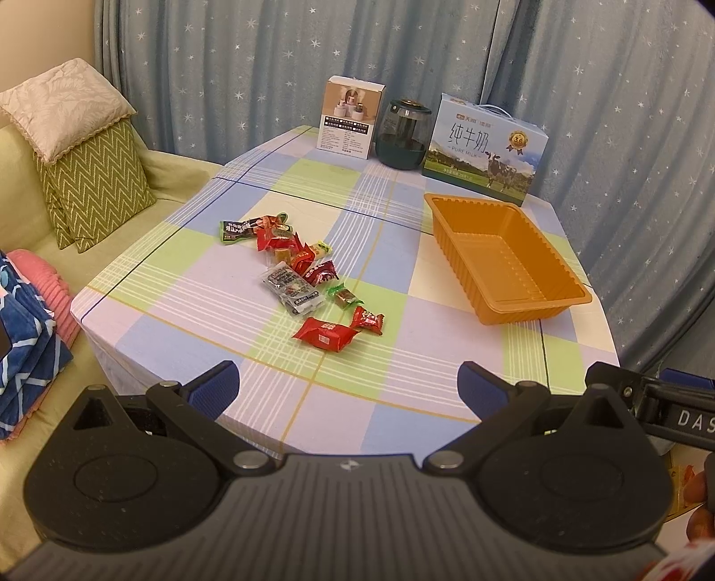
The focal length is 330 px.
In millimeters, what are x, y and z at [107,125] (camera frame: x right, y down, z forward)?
(-827, -542, 824)

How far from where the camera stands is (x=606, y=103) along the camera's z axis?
0.65 meters

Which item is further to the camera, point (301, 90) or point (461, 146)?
point (301, 90)

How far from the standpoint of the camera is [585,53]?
1.934 feet

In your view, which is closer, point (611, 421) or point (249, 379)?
point (611, 421)

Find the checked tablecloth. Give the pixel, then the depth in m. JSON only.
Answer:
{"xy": [389, 358], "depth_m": 0.377}

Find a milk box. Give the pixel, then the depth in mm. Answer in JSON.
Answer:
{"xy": [485, 148], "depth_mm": 701}

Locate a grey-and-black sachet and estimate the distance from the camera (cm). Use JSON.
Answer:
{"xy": [293, 293], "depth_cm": 40.1}

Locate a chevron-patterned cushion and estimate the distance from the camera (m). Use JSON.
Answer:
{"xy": [96, 188], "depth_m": 0.844}

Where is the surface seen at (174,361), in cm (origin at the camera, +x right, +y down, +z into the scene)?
(-19.1, 8.5, 32.3)

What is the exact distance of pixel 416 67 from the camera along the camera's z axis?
84.2 cm

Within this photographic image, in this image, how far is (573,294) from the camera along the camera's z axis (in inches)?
17.62

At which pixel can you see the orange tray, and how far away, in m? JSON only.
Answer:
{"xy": [501, 224], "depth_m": 0.606}

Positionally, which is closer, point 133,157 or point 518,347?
point 518,347

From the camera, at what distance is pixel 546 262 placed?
19.97 inches

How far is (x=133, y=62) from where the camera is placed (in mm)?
914

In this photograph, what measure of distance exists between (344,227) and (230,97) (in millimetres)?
796

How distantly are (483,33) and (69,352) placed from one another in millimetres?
1288

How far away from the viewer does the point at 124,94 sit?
100.9cm

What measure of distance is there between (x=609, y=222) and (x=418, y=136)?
0.79 m

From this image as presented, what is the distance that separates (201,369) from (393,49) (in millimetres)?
938

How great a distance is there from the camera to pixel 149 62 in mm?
926

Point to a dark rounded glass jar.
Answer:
[402,134]
